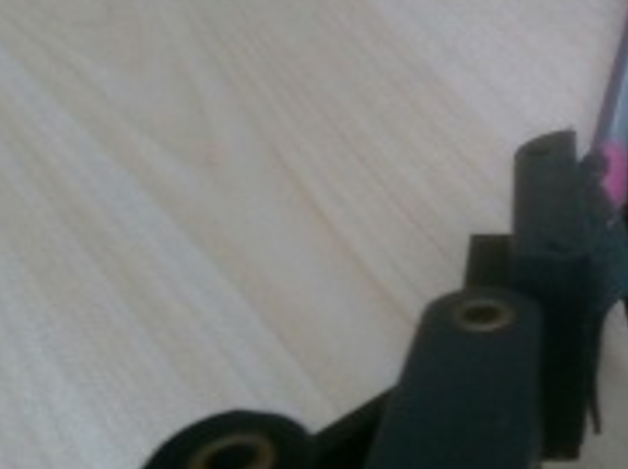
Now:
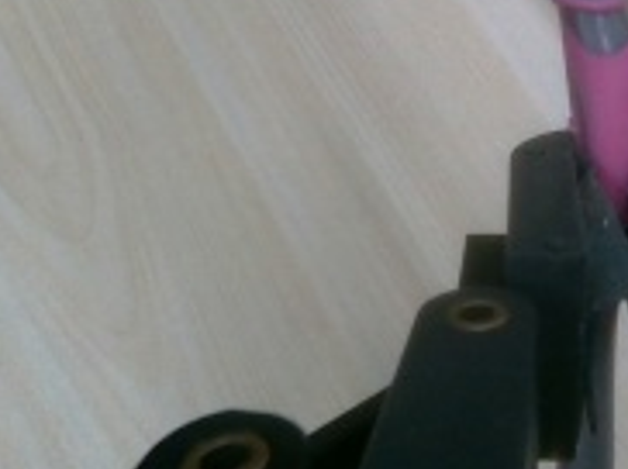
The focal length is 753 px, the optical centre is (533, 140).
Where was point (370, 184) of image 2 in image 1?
out of view
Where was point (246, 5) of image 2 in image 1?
out of view
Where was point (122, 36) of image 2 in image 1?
out of view
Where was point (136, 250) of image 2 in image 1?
out of view
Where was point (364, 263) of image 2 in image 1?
out of view
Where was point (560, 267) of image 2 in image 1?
on the gripper
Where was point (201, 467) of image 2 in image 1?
on the gripper
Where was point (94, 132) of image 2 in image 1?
out of view
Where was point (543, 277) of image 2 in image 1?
on the gripper
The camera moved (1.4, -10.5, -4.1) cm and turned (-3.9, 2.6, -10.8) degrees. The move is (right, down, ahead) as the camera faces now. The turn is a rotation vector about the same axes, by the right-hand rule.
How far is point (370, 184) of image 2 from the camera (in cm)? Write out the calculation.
Same point in image 1: out of view, so can't triangulate
Depth ≈ 21.6 cm
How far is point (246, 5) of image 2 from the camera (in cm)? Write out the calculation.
Same point in image 1: out of view, so can't triangulate
Depth ≈ 23.1 cm
